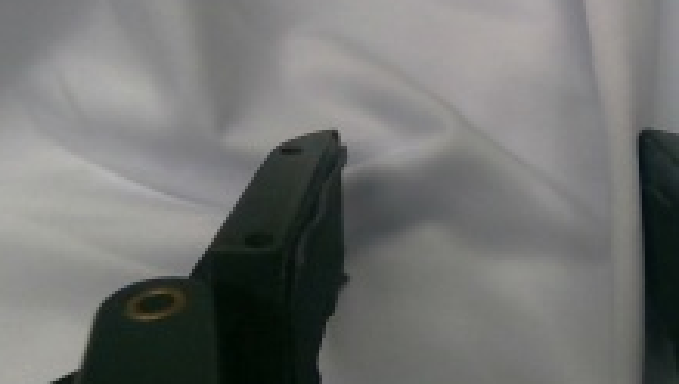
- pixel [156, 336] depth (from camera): 64 millimetres
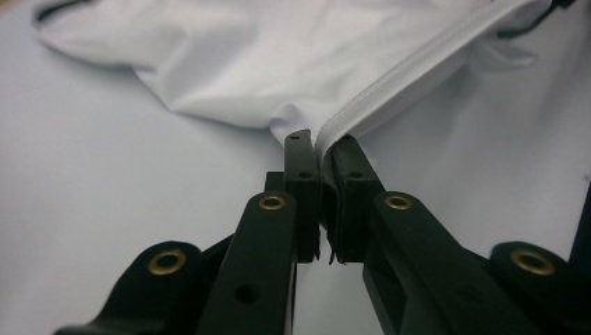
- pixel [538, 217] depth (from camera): 135 millimetres
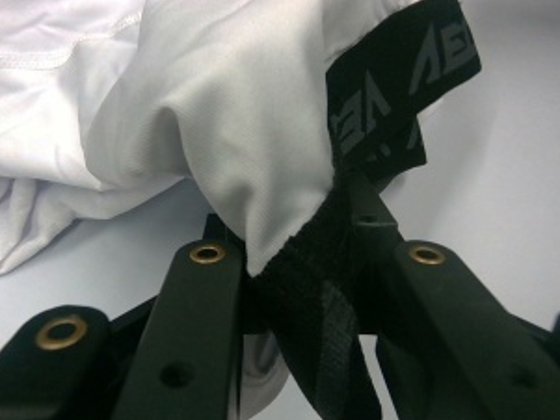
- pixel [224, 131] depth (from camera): 76 millimetres
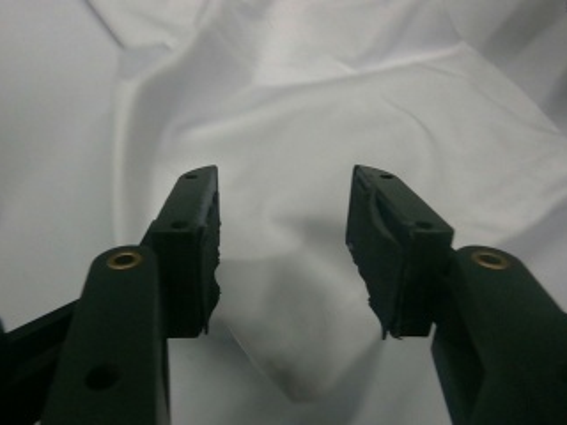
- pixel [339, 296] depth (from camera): 128 millimetres
